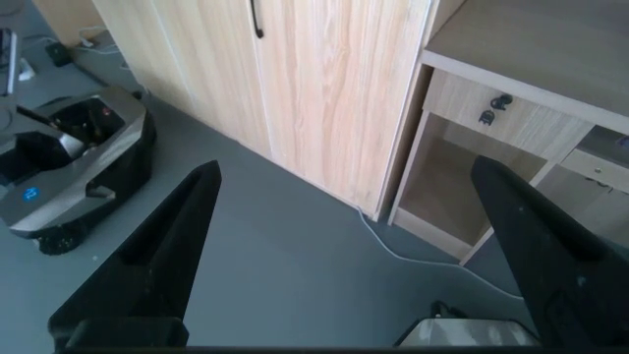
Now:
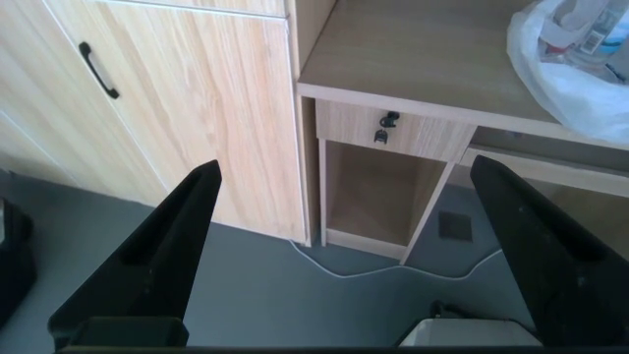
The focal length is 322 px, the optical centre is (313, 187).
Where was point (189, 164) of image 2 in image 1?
[296, 111]
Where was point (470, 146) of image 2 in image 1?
[578, 146]
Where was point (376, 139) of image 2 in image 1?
[481, 119]
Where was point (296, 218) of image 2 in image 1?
[374, 187]
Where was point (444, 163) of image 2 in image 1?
[544, 161]
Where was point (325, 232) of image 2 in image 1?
[395, 211]
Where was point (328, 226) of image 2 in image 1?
[400, 205]
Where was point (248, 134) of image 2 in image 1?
[360, 91]
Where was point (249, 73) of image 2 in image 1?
[382, 33]
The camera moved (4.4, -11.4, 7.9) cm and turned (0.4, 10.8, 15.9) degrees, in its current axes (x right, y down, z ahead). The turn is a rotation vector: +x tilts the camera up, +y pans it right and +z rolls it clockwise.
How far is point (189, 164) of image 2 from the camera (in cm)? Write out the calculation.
Match in image 1: (296, 111)
Lens distortion: small
Corrected for the turn = (296, 111) rotated by (-0.4, -10.8, -15.9) degrees = (214, 127)
Disparity in y = 127 − 164 = -37 px
Pixels from centre = 127 − 187 = -60 px
Depth = (focal length × move down − pixels from centre × move ahead) / disparity = (322 × (-11.4) − (-60) × 7.9) / (-37) = (-3670.8 − (-474)) / (-37) = -3196.8 / (-37) = 86.4 cm
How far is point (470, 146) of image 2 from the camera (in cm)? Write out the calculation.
Match in image 1: (578, 146)
Lens distortion: small
Corrected for the turn = (578, 146) rotated by (-0.4, -10.8, -15.9) degrees = (472, 98)
Disparity in y = 98 − 146 = -48 px
Pixels from centre = 98 − 187 = -89 px
Depth = (focal length × move down − pixels from centre × move ahead) / disparity = (322 × (-11.4) − (-89) × 7.9) / (-48) = (-3670.8 − (-703.1)) / (-48) = -2967.7 / (-48) = 61.8 cm
